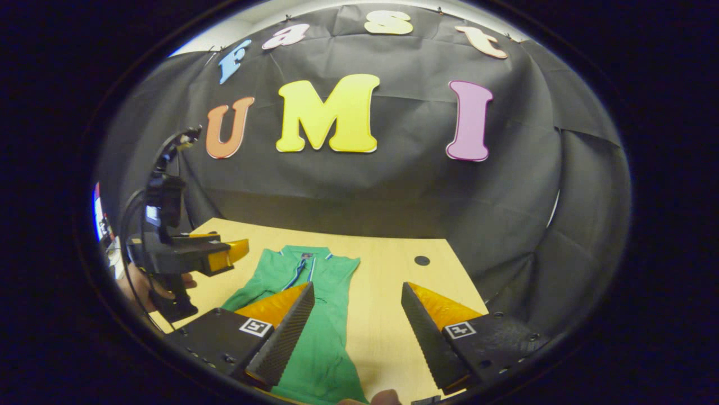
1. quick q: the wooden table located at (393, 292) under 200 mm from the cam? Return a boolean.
false
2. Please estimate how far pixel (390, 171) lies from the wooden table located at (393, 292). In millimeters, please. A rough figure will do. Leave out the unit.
406
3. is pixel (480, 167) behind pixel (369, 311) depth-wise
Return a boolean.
true
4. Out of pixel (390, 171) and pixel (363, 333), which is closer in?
pixel (363, 333)
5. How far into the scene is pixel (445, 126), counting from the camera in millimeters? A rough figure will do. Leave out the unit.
474
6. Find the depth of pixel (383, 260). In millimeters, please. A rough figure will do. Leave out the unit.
543
